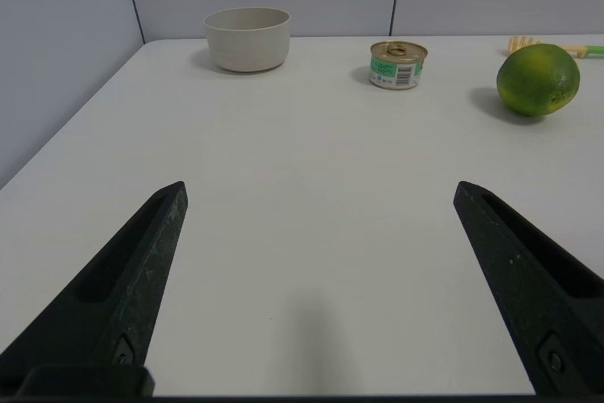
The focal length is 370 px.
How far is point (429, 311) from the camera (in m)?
0.205
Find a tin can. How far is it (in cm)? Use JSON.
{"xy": [398, 55], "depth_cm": 42.5}
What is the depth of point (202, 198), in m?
0.288
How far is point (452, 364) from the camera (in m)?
0.182
